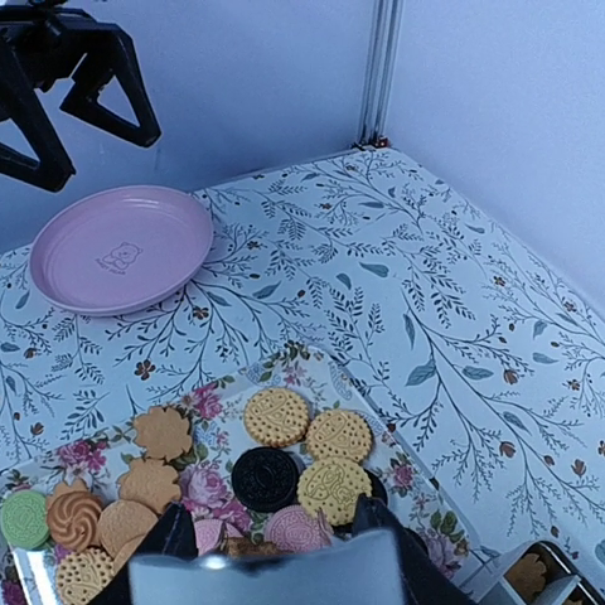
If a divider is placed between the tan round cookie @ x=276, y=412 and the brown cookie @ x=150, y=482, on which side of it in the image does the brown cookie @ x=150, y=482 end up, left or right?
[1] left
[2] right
1
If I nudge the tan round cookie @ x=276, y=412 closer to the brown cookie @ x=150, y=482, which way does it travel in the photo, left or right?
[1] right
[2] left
2
